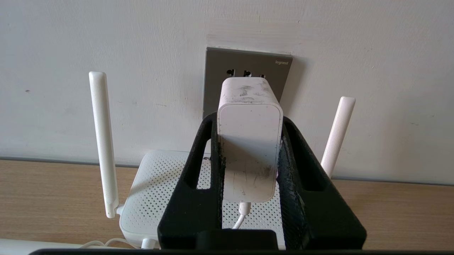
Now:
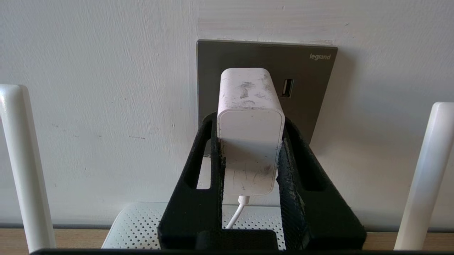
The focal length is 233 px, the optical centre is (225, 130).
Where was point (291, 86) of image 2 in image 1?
hidden
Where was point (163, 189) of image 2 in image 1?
[175, 141]
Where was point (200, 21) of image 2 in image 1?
[209, 35]
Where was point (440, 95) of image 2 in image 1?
[359, 90]
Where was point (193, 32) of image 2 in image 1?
[204, 41]
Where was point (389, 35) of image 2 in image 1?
[326, 52]
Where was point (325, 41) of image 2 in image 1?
[286, 52]
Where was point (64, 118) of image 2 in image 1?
[114, 90]
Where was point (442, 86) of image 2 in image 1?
[359, 85]
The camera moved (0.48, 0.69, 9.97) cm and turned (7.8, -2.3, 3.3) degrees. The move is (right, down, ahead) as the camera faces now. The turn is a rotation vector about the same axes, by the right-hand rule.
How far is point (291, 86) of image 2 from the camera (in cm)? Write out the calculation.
Match in image 1: hidden, so can't triangulate
Depth ~ 15.8 cm
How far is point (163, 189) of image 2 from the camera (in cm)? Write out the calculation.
Match in image 1: (175, 141)
Lens distortion: small
With the camera's turn undone = (175, 141) rotated by (-7.8, 2.3, -3.3) degrees = (186, 176)
Disparity in x = 186 - 163 = 23 px
Pixels from centre = 186 - 225 = -39 px
Depth = (focal length * move right - pixels from centre * move ahead) / disparity = (233 * 0.48 - (-39) * 9.97) / 23 = (111.84 - (-388.83)) / 23 = 500.67 / 23 = 21.8 cm
